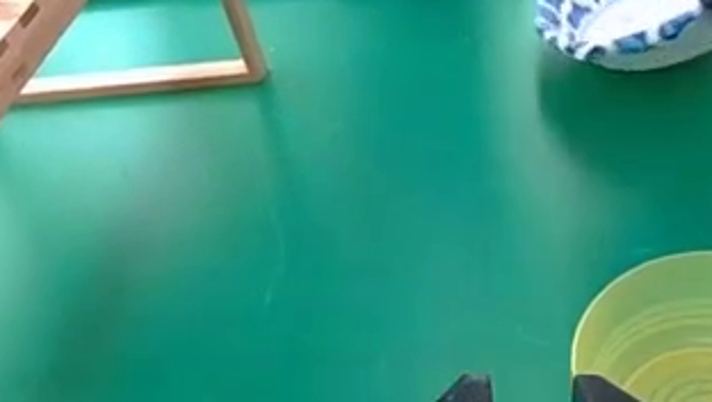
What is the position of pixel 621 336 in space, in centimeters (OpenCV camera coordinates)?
(11.8, 6.0, 31.2)

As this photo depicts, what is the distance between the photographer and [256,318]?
413 millimetres

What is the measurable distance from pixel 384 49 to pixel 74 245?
0.883ft

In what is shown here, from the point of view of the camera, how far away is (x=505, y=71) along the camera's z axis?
1.789ft

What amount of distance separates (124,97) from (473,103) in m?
0.27

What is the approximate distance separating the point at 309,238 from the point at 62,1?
0.18 metres

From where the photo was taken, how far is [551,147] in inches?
18.65

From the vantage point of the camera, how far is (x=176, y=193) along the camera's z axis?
1.677ft

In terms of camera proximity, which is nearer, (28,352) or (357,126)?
(28,352)

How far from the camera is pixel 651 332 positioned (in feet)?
1.04

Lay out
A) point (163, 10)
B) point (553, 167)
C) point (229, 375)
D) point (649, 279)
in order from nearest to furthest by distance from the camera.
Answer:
1. point (649, 279)
2. point (229, 375)
3. point (553, 167)
4. point (163, 10)

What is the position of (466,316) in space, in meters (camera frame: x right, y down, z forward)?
(0.059, 0.061, 0.384)

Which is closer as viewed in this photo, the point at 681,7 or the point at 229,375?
the point at 229,375

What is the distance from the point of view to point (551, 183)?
1.468ft

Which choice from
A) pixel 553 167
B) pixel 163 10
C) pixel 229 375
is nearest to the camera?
pixel 229 375

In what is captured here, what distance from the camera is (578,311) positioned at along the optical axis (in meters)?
0.37

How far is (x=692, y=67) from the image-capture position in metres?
0.51

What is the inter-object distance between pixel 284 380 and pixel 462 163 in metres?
0.19

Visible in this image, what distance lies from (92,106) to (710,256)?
1.566 feet

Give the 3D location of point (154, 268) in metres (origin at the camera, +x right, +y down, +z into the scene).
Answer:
(-0.118, 0.041, 0.460)

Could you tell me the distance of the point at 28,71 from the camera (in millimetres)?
309

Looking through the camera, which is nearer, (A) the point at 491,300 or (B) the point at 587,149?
(A) the point at 491,300

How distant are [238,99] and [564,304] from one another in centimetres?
31.0
